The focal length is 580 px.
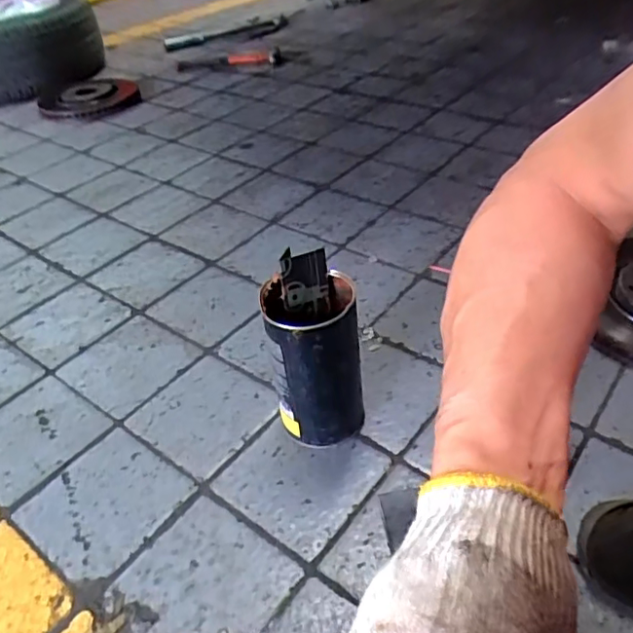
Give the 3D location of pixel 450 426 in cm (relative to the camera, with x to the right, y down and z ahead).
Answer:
(6.3, 5.2, 27.3)

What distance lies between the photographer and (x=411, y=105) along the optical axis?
55.54 inches

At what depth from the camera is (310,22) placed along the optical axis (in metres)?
1.89

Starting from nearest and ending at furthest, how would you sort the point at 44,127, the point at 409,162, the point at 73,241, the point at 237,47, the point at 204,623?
the point at 204,623
the point at 73,241
the point at 409,162
the point at 44,127
the point at 237,47

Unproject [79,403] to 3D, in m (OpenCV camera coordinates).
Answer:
(-0.307, 0.113, 0.746)

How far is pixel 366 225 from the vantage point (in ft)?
3.35

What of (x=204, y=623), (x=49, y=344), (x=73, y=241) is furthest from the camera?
(x=73, y=241)

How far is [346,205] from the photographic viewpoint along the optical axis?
106.2cm

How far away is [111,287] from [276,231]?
0.29 meters

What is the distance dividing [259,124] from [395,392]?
0.93m

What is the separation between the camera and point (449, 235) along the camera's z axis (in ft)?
3.16

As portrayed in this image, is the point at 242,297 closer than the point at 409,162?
Yes

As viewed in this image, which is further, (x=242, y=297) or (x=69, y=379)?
(x=242, y=297)

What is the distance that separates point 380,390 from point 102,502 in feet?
1.12

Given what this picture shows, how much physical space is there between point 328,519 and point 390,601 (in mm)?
397

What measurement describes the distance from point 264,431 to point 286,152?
0.77 m

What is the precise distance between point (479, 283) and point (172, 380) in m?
0.53

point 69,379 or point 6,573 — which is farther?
point 69,379

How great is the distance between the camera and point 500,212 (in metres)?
0.34

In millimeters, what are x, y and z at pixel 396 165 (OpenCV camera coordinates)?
(164, -309, 1179)

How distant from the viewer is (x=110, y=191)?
117.7cm

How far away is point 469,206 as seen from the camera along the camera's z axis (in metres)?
1.03

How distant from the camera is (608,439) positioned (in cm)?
63.1
